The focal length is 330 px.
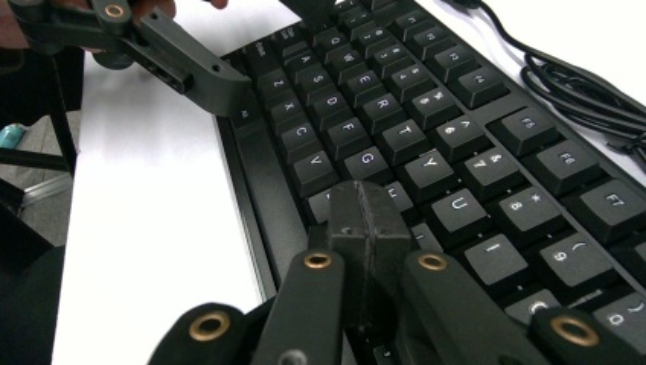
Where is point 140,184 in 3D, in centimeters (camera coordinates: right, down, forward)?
(-9.7, 0.1, 17.6)

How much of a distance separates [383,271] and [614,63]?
0.169 meters

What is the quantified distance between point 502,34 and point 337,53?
0.086m

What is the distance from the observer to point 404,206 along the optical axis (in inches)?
4.63

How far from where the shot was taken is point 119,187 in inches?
7.01

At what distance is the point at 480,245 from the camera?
0.340 feet

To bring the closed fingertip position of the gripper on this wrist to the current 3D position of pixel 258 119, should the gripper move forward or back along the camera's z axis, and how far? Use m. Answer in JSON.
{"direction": "forward", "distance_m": 0.049}

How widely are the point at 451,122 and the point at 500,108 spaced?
22mm

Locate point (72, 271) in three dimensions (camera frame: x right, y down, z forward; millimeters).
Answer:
(-118, 42, 154)

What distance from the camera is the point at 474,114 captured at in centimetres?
13.5

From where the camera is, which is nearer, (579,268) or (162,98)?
(579,268)

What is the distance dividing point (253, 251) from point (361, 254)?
0.066 metres

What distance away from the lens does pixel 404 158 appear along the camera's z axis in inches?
5.14

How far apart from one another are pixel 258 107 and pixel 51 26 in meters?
0.087

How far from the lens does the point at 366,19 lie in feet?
0.605

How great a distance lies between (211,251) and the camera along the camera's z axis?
14.4 centimetres

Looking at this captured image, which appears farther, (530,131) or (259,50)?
(259,50)

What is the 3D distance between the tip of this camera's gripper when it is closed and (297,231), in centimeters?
2.4

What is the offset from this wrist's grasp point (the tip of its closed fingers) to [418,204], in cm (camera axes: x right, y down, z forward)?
(2.6, 0.1, 0.9)

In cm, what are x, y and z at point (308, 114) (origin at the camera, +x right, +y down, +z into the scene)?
(-0.7, -3.3, 16.1)

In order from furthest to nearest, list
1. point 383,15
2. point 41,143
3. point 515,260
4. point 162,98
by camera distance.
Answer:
1. point 41,143
2. point 162,98
3. point 383,15
4. point 515,260

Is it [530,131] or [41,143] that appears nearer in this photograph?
[530,131]

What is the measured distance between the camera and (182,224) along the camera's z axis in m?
0.155

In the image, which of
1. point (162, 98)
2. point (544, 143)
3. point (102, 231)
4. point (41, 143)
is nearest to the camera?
point (544, 143)

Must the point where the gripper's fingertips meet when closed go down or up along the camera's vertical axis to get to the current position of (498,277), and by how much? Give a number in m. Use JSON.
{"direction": "down", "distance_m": 0.022}

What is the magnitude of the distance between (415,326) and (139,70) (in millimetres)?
255

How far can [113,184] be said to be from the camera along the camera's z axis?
7.10 inches
